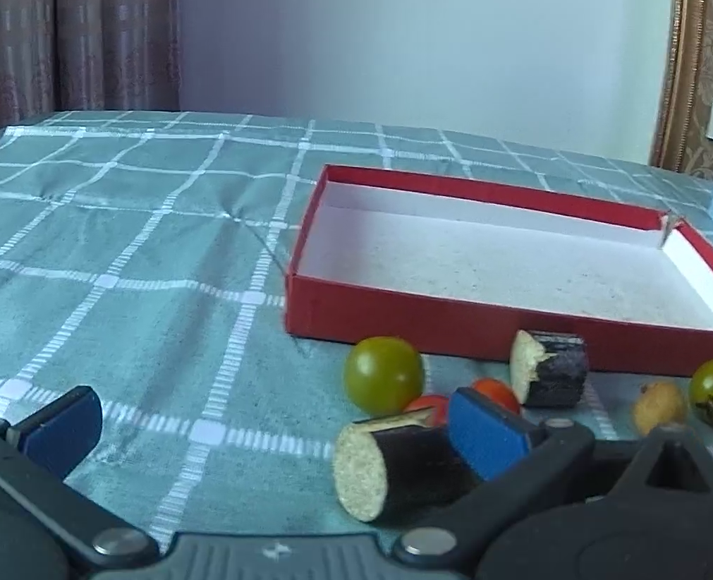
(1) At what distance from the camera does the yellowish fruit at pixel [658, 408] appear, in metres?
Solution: Approx. 0.210 metres
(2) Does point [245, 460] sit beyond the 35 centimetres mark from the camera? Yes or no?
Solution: No
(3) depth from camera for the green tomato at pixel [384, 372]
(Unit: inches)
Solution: Approx. 8.3 inches
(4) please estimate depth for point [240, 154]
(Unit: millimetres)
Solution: Approx. 517 millimetres
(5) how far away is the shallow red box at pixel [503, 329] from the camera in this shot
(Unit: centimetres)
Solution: Approx. 24.8 centimetres
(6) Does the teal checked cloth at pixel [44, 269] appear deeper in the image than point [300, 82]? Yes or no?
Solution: No
